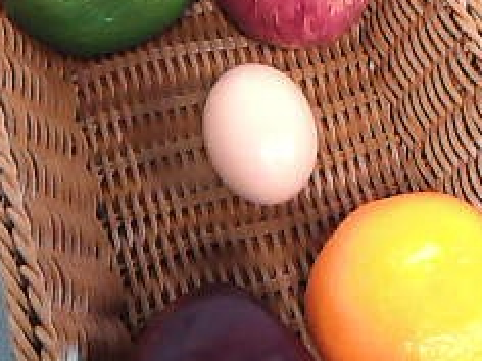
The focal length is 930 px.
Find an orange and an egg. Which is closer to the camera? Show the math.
Orange: at (419, 284), depth: about 30.2 cm
Egg: at (260, 125), depth: about 34.8 cm
Depths: 30.2 < 34.8
Closer to the camera: orange
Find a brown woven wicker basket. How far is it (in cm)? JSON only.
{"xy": [115, 217], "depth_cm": 36.8}
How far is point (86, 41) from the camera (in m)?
0.371
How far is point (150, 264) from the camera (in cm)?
36.3
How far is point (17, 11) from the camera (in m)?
0.363
